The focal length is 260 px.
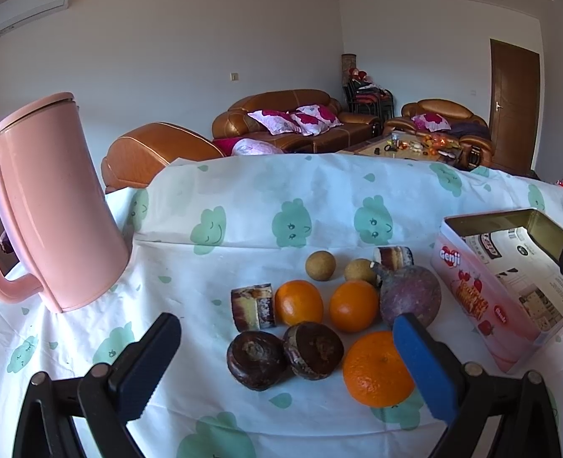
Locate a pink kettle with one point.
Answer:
[50,207]

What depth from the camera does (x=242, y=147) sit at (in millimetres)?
1312

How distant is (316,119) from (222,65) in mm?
1196

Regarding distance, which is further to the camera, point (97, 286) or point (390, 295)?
point (97, 286)

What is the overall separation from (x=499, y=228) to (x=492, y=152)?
3.237 m

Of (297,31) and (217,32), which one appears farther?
(297,31)

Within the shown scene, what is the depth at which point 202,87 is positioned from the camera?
7.221 feet

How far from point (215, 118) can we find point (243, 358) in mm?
2703

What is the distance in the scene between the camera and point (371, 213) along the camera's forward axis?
276mm

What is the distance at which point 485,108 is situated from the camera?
2.702m

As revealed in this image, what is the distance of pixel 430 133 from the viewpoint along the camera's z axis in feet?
8.687

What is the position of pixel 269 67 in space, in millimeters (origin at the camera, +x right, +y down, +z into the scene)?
(-155, -2006, 2735)

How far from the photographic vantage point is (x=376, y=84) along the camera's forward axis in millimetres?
3690

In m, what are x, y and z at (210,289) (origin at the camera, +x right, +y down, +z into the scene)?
(-0.064, 0.053, 0.219)

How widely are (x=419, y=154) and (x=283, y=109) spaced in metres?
1.660

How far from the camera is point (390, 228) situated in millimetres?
267

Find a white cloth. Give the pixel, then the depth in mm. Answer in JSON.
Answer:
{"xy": [251, 215], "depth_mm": 290}

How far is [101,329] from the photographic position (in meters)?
0.176

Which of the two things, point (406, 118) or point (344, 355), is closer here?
point (344, 355)
